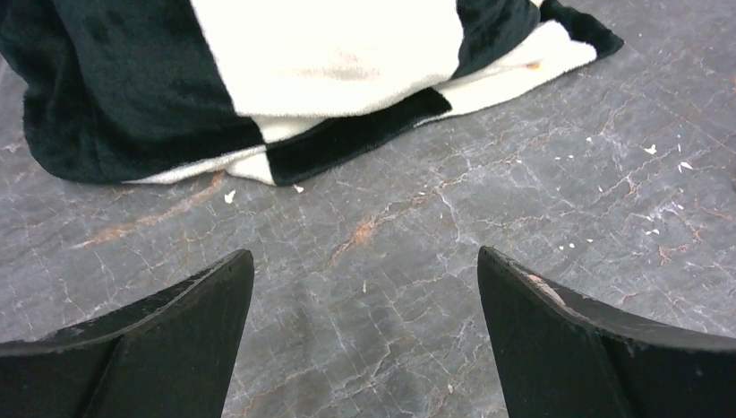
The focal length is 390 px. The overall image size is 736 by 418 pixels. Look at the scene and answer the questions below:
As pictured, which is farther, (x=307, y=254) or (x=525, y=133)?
(x=525, y=133)

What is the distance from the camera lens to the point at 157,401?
82mm

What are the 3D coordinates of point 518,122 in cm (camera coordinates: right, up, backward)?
(12.0, 6.9, -30.5)

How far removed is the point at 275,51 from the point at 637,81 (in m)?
0.312

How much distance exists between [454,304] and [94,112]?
10.17 inches

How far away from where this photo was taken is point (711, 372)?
4.8 cm

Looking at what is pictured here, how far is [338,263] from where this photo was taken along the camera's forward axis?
0.239 meters

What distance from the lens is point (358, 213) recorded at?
259 mm

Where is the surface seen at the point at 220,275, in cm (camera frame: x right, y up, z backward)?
(-4.5, -2.0, -11.7)

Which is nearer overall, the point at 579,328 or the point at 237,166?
the point at 579,328

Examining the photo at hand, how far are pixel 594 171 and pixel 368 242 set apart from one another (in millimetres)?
174

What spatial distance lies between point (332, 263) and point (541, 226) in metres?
0.139

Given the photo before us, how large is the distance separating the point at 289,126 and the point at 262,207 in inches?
2.24

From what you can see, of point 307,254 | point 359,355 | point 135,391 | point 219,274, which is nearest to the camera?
point 135,391

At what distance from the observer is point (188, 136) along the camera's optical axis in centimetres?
24.9

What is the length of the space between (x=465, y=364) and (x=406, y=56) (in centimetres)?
19.0

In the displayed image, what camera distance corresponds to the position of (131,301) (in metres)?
0.225

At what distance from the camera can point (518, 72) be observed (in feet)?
1.039

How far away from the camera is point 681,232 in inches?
9.93

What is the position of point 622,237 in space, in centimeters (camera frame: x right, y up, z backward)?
(16.6, -1.8, -25.0)

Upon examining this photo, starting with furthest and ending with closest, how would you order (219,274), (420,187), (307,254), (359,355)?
(420,187), (307,254), (359,355), (219,274)

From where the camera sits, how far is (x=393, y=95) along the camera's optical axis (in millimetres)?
271

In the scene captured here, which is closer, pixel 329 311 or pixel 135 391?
pixel 135 391
